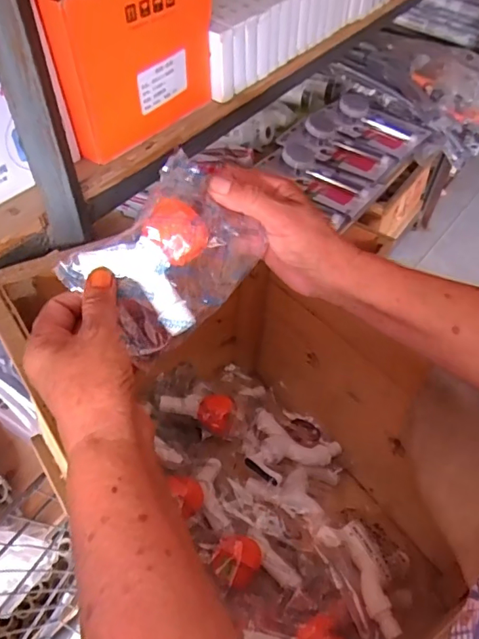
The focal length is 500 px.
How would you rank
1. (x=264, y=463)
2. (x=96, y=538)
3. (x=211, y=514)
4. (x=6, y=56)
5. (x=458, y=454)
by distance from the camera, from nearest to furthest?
(x=96, y=538) → (x=6, y=56) → (x=458, y=454) → (x=211, y=514) → (x=264, y=463)

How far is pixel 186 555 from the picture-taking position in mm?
224

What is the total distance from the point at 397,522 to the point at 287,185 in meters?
0.385

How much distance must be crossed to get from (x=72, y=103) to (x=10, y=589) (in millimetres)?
575

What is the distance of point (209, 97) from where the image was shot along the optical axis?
54.9cm

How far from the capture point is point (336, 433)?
0.582 meters

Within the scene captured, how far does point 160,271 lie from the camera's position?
0.327 meters

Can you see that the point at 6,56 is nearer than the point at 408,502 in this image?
Yes

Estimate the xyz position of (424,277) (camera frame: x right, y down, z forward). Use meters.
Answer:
(0.133, -0.030, 0.358)

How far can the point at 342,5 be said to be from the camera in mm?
676

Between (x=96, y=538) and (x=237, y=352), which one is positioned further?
(x=237, y=352)

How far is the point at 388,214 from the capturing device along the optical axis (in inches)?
63.54

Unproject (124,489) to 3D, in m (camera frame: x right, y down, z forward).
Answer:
(-0.053, 0.078, 0.229)

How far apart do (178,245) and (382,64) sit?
1.456 m

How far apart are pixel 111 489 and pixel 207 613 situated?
6.6cm

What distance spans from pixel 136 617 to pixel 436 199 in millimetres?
2075

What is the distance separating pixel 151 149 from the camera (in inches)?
19.98

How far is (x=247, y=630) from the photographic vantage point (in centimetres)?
40.3

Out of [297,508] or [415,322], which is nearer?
[415,322]

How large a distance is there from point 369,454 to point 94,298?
1.222 ft

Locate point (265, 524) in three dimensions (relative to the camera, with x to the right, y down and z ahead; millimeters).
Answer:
(26, 203, 492)

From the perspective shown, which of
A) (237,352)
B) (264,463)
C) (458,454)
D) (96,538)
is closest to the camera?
(96,538)

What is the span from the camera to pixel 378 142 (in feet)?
4.452
